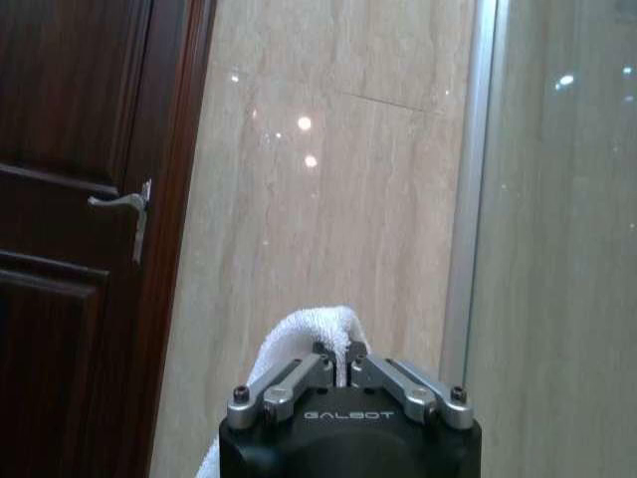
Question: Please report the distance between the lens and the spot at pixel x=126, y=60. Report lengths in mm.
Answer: 744 millimetres

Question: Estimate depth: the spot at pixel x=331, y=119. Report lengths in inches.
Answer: 26.0 inches

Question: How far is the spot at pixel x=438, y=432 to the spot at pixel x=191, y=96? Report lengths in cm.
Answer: 64.3 centimetres

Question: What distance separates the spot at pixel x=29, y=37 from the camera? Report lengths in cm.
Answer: 75.5 centimetres

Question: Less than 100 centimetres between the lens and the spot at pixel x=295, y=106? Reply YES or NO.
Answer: YES

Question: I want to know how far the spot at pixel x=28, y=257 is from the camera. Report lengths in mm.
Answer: 719 millimetres

